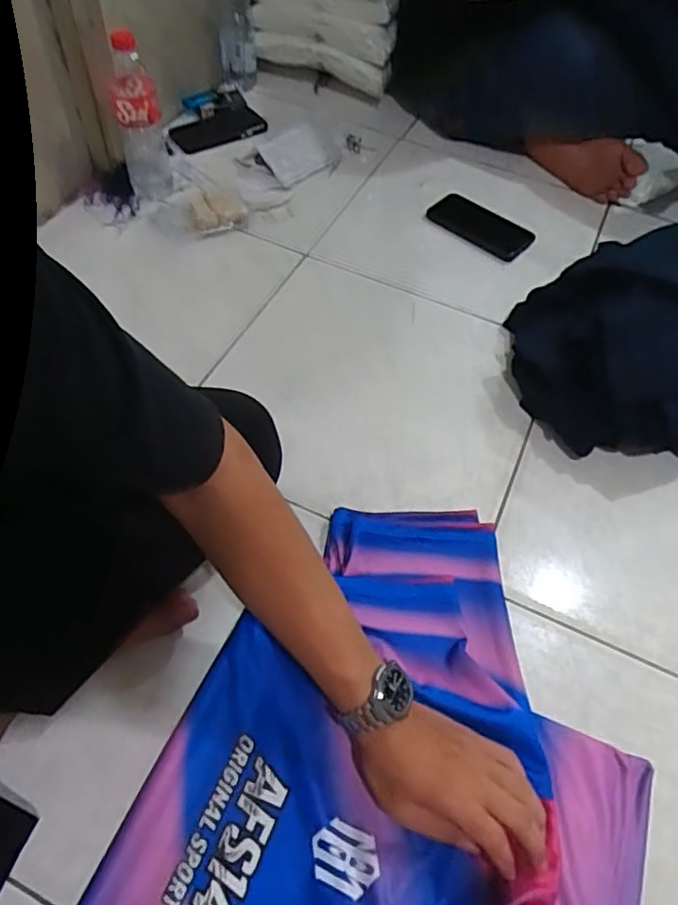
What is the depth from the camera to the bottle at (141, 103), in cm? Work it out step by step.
Opposite edges: (116, 28), (158, 200)
Physical size across the line of sight ~ 25.9 cm
Apparent size = sqrt((158 - 116)**2 + (200 - 28)**2) = 177 px
Focal length ~ 600 px
Distance from the camera = focal length * physical size / apparent size = 600 * 25.9 / 177 = 87.8 cm
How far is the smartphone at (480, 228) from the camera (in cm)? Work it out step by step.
Opposite edges: (435, 203), (524, 250)
Physical size across the line of sight ~ 16.6 cm
Apparent size = sqrt((524 - 435)**2 + (250 - 203)**2) = 101 px
Distance from the camera = focal length * physical size / apparent size = 600 * 16.6 / 101 = 98.6 cm
